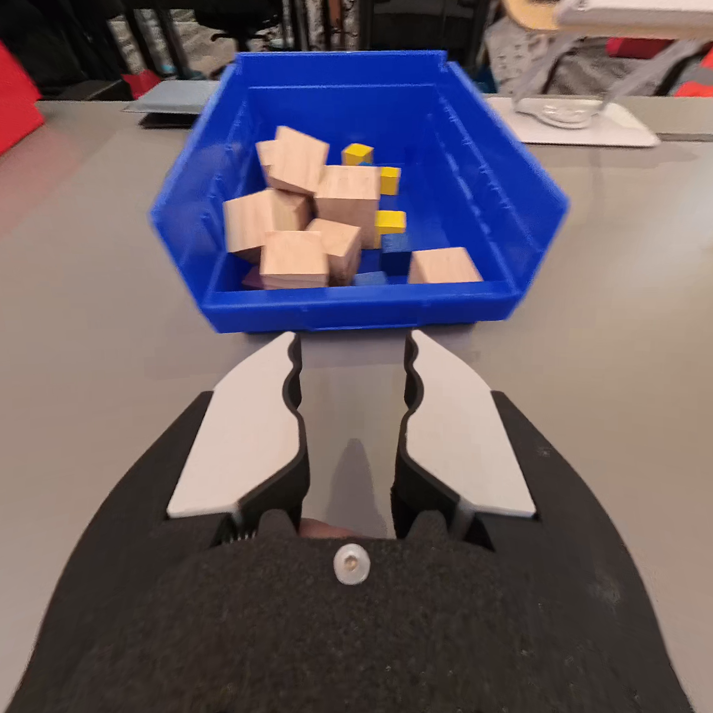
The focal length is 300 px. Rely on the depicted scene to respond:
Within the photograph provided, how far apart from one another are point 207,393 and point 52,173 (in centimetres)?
53.0

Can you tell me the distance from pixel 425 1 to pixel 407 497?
72.57 inches

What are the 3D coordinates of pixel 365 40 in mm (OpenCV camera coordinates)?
(38, -1381, 1307)

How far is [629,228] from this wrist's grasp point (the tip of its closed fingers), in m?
0.355

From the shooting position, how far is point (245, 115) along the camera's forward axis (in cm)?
29.0

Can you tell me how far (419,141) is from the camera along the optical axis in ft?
1.184

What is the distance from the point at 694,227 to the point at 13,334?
0.639 meters

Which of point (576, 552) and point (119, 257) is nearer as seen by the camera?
point (576, 552)

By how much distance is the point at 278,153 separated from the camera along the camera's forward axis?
0.788 feet

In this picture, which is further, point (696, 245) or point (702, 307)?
point (696, 245)

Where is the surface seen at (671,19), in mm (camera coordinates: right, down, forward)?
(316, -337, 300)

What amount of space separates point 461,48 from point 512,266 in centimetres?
171.3

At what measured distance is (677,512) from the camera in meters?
0.167

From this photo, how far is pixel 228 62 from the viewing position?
2.789 metres

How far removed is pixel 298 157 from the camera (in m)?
0.244

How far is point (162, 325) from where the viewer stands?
239 millimetres

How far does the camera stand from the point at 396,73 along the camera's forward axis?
0.313 m

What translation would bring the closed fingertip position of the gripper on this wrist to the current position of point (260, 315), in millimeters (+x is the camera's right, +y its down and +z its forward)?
(-59, -16, 46)

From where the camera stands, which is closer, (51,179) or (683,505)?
(683,505)

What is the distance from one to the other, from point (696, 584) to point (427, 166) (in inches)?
15.59

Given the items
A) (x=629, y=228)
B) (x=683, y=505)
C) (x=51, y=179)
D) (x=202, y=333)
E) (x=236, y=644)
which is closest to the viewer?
(x=236, y=644)

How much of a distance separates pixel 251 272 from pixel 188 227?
0.060 m

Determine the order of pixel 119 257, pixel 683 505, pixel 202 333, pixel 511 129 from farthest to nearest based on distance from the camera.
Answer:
pixel 511 129, pixel 119 257, pixel 202 333, pixel 683 505

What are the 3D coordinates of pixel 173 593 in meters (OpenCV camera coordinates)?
(-0.028, 0.036, 0.046)

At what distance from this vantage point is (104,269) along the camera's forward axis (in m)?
0.275

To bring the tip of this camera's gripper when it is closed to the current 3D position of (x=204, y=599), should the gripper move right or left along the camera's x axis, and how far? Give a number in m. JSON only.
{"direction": "left", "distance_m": 0.022}

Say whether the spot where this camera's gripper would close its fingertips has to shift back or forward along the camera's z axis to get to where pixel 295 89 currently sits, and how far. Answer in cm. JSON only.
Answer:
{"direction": "forward", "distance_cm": 17.2}
